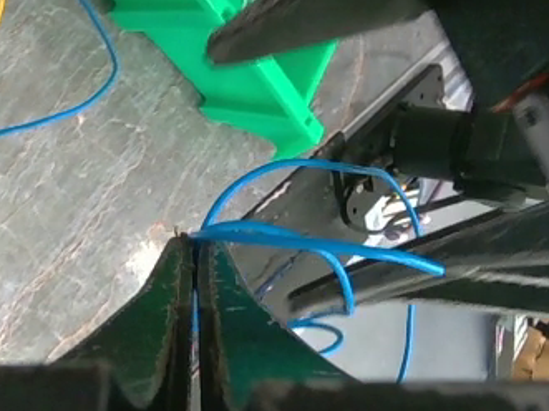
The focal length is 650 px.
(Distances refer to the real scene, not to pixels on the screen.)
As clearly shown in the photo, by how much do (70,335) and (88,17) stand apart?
0.267 meters

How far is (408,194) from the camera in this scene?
620 mm

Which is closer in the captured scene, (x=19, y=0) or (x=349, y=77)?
(x=19, y=0)

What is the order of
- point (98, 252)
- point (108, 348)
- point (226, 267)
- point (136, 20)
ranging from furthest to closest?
point (98, 252) > point (136, 20) > point (226, 267) > point (108, 348)

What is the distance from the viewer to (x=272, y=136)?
39.6 cm

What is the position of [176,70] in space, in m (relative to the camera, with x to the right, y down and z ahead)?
(-0.058, -0.080, 0.375)

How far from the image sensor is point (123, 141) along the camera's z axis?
13.88 inches

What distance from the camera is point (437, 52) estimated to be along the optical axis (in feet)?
2.160

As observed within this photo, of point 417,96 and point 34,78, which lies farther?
point 417,96

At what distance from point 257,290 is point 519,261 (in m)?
0.068

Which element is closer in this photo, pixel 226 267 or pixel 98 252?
pixel 226 267

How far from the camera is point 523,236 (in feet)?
0.476

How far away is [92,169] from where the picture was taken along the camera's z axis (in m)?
0.339

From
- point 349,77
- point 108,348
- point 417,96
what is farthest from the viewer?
point 417,96

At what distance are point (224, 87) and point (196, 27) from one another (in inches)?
2.62

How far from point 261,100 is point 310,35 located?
0.537 ft

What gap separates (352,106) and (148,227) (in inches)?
9.24

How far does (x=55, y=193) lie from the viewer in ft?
1.057

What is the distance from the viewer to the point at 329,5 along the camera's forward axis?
0.179 metres

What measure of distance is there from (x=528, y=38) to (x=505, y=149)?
1.127 ft

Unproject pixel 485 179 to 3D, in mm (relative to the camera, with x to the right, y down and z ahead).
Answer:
(160, -21, 516)

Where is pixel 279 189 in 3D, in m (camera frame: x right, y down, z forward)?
(0.003, -0.012, 0.481)

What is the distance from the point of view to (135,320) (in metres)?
0.092
